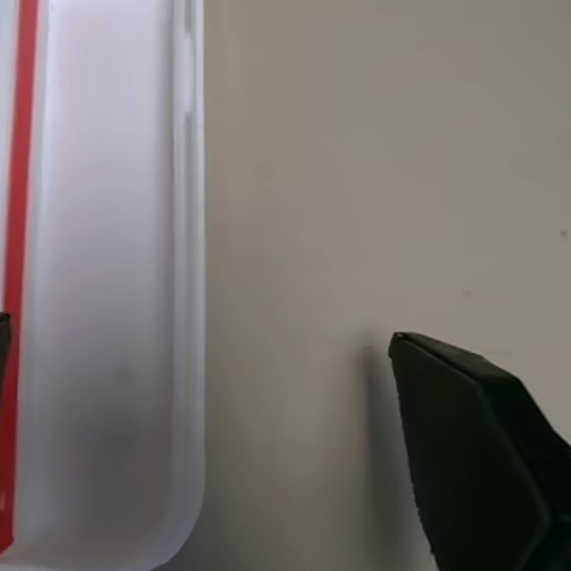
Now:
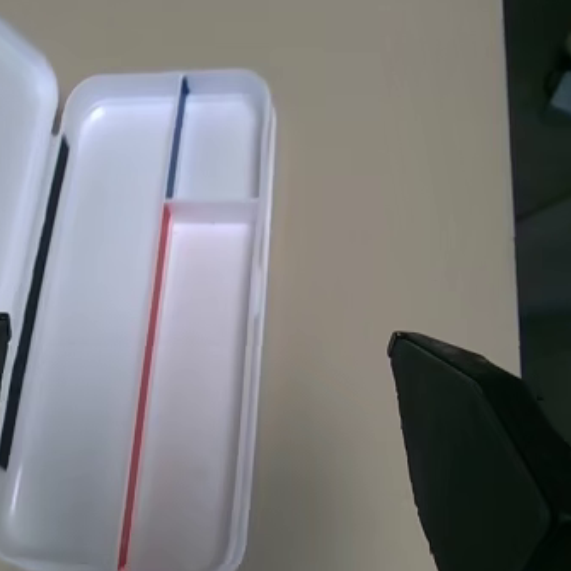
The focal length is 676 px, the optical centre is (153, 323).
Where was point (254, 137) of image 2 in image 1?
out of view
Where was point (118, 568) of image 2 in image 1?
[6, 529]
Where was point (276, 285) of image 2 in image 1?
[215, 69]
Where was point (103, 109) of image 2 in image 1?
out of view
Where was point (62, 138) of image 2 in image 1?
out of view
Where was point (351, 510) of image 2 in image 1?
[361, 400]
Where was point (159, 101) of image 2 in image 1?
out of view
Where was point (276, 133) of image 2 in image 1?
out of view
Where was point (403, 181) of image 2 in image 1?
out of view
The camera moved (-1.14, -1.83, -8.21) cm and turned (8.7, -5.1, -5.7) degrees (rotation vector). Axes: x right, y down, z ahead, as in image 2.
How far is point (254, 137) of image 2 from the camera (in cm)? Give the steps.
In image 1: out of view, so can't triangulate
Estimated depth ~ 26.1 cm
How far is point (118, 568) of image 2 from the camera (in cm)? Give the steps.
In image 1: (6, 529)
Lens distortion: small
Without the rotation = (6, 529) rotated by (-8.7, 5.1, 5.7) degrees = (36, 629)
Disparity in x = 36 - 118 = -82 px
Pixels from centre = 36 - 153 = -117 px
Depth = (focal length * move right - pixels from centre * move ahead) / disparity = (676 * (-1.14) - (-117) * (-8.21)) / (-82) = (-770.64 - 960.57) / (-82) = -1731.21 / (-82) = 21.1 cm
